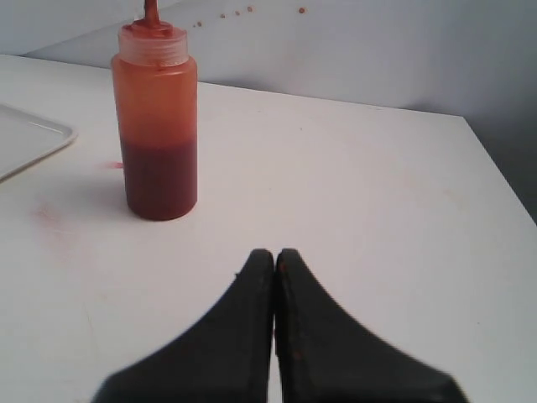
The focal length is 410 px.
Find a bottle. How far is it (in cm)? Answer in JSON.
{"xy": [153, 69], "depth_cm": 32.6}
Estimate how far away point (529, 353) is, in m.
0.317
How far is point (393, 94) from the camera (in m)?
0.698
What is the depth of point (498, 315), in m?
0.347
